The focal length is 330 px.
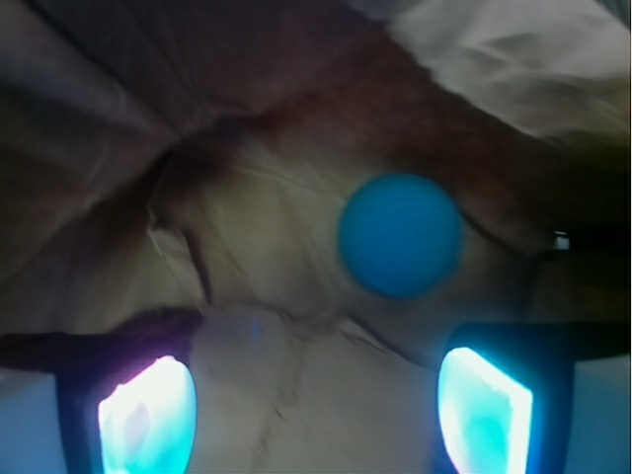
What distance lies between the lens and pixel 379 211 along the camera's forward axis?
0.10m

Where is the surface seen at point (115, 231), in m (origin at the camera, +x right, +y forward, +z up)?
(-0.066, 0.114, 0.004)

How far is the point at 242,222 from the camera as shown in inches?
4.81

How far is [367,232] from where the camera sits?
0.10 m

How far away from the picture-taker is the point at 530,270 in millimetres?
128

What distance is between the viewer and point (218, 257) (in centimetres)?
11.9

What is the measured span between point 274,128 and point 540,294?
12.5cm

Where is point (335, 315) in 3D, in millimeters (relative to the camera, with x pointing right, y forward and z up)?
(13, 121, -27)

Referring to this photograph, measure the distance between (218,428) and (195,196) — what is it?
84mm

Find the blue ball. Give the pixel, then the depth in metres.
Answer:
[400, 235], 0.104 metres

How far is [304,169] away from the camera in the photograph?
126mm

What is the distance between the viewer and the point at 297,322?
0.12 meters

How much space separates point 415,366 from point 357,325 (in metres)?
0.03

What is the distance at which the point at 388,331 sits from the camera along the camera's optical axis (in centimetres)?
12.2

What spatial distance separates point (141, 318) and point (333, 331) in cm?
6.9
